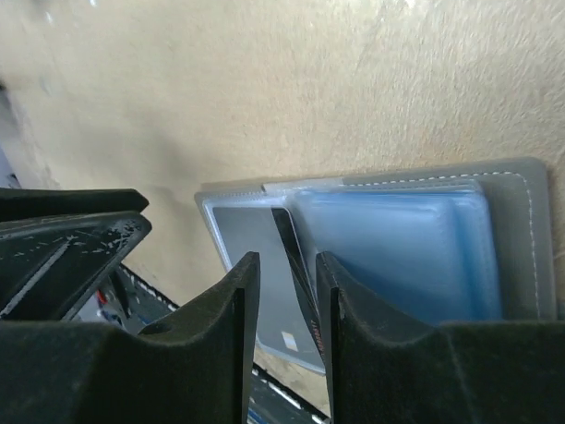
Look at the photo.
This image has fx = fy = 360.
**Question:** Depth-wise, which is further back, the spot at (354, 151) or the spot at (159, 326)?
**Answer:** The spot at (354, 151).

**Question:** Do you think the spot at (247, 124) or the spot at (138, 164) is closer to the camera?
**Answer:** The spot at (247, 124).

**Question:** depth from camera for the spot at (69, 192)
Roughly is fine.
**Answer:** Approx. 20 cm.

**Question:** How far is the spot at (160, 92) from me, looking through this camera? Roughly is fine.
**Answer:** Approx. 19 cm.

**Question:** How far from the camera would you say the spot at (347, 188) is? Roughly is fine.
**Answer:** Approx. 13 cm.

